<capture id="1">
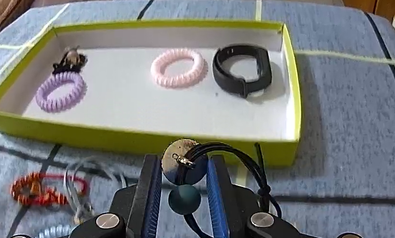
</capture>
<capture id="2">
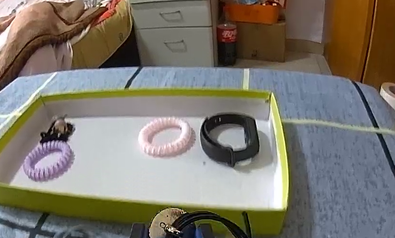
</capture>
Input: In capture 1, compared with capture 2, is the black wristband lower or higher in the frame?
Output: higher
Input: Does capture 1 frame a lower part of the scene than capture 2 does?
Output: yes
